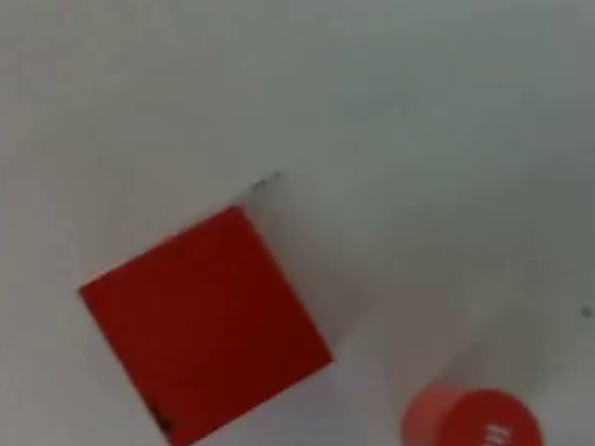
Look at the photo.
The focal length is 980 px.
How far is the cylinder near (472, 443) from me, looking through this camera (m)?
0.255 m

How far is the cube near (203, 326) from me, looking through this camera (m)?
0.257 m

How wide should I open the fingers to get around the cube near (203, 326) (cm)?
4.8 cm

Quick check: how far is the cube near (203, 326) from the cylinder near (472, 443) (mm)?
76 mm

